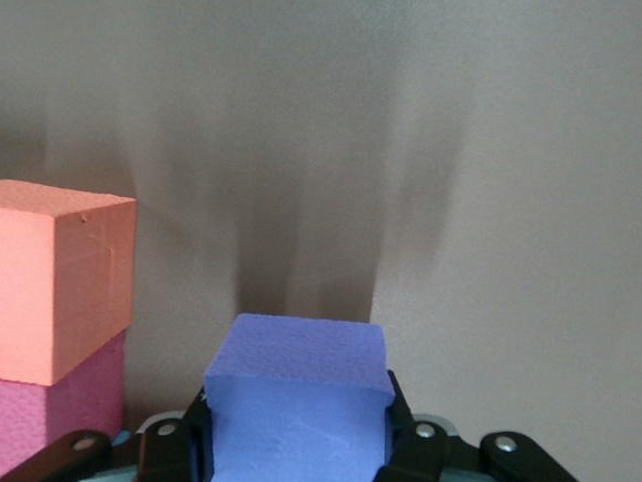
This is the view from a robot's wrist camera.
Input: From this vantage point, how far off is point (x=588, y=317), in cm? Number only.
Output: 20.1
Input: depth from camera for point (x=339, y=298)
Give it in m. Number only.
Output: 0.203
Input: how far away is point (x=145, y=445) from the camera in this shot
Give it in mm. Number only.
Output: 108
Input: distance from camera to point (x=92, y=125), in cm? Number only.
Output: 19.3
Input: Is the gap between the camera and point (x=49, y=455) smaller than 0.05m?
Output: no
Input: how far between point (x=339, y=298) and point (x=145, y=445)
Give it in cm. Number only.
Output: 11.2
